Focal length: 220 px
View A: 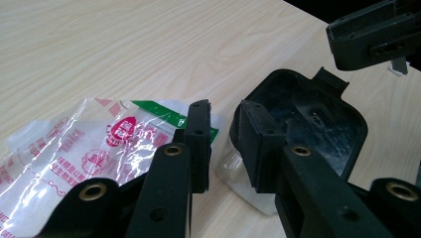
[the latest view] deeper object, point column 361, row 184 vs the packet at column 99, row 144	Point column 361, row 184
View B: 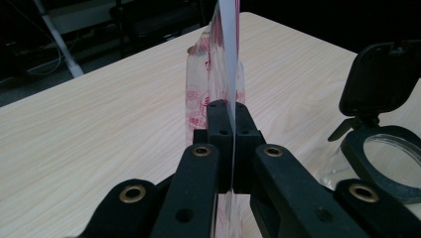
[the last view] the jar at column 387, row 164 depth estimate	21.1 cm
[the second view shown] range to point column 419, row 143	20.8 cm
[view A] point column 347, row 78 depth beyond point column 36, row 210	16.4 cm
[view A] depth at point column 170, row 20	32.0 cm
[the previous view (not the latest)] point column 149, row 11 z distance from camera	32.6 cm
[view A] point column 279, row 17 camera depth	36.7 cm
